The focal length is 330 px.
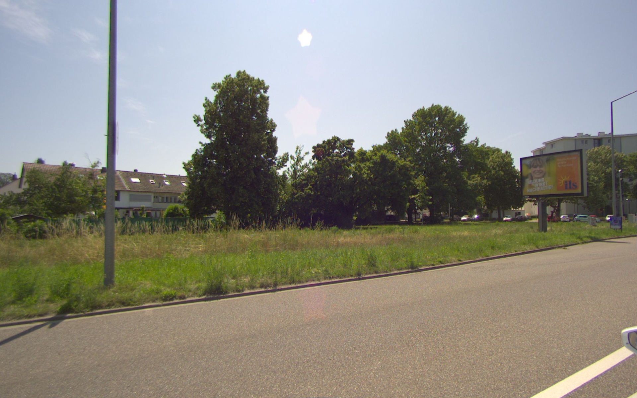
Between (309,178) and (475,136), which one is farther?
(475,136)

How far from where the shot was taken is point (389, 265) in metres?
8.32

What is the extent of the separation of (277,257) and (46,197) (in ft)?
130

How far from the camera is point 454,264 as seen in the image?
9.26 meters

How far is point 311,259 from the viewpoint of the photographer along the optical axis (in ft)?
26.4

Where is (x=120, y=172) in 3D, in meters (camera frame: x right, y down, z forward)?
(-36.57, -5.01, 59.73)

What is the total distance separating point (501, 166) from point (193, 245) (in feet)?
221

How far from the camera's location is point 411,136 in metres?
57.5

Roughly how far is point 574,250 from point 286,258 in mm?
11394

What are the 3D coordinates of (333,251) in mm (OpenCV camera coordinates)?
(388, 1434, 9640)

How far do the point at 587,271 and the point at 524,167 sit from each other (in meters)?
17.6

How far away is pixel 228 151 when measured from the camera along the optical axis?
27.7 m

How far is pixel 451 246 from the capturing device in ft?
38.1

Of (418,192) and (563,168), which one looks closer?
(563,168)

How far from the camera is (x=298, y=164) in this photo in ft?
169

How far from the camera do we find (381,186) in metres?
38.2

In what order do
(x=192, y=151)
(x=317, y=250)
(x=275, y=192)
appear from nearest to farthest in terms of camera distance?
1. (x=317, y=250)
2. (x=192, y=151)
3. (x=275, y=192)

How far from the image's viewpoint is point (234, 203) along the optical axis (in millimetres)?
28286

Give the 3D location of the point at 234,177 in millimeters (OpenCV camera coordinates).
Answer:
(-7503, -1986, 28426)

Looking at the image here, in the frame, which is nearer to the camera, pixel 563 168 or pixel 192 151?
pixel 563 168

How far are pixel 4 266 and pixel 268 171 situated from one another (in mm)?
22634

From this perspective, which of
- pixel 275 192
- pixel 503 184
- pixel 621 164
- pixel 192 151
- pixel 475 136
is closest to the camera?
pixel 192 151

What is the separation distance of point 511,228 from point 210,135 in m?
27.0
